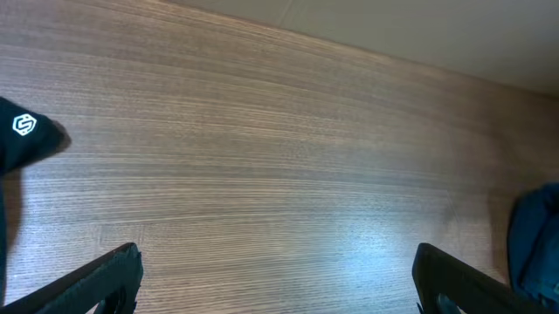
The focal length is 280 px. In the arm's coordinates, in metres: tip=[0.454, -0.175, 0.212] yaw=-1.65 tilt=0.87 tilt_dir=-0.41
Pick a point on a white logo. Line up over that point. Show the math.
White logo: pixel (24, 121)
Where the gripper would land: (200, 258)
Offset right in the image: about -0.169 m
Offset up in the image: about 0.113 m
Image right, in the arm's axes = (cos(yaw), sin(yaw)) = (cos(-1.65), sin(-1.65)) = (-0.079, -0.997)
Image up, in the arm's axes = (-sin(yaw), cos(yaw)) = (0.997, -0.079)
Move = offset right * image right + offset up * image up = -0.169 * (-0.079, -0.997) + 0.113 * (0.997, -0.079) = (0.126, 0.160) m
Target = tip + move = (0.454, -0.175) + (0.126, 0.160) = (0.580, -0.015) m
Length of the move = sqrt(0.126^2 + 0.160^2) = 0.204 m
Lined up before moving (within 0.02 m)? 0.204 >= 0.02, so no
